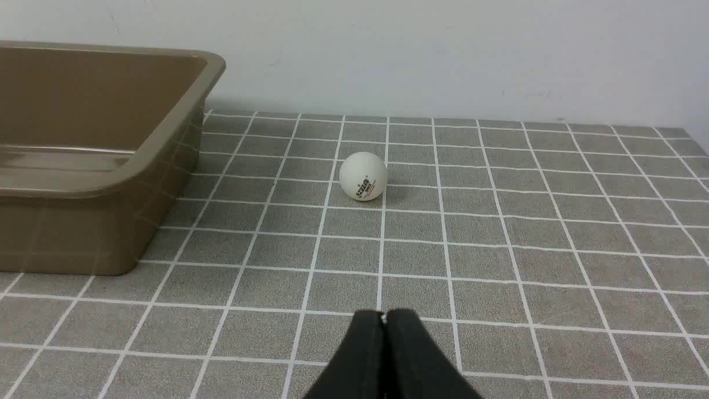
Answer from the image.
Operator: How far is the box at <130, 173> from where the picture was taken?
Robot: 30.7 centimetres from the camera.
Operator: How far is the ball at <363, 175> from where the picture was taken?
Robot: 43.8 centimetres from the camera.
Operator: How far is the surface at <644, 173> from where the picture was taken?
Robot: 50.4 centimetres from the camera.
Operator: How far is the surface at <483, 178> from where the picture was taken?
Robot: 49.0 centimetres from the camera.
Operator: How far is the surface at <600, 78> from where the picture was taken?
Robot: 56.1 centimetres from the camera.
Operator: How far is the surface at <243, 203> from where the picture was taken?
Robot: 44.7 centimetres from the camera.
